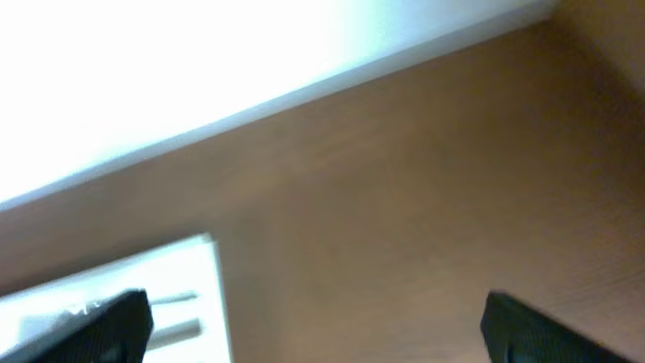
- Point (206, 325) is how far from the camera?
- 41 cm
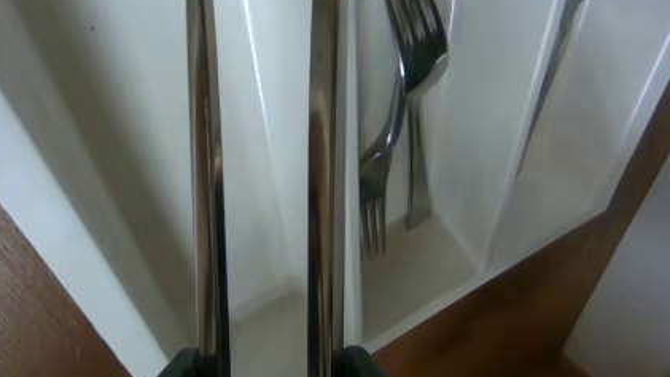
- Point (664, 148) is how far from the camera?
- 55 cm
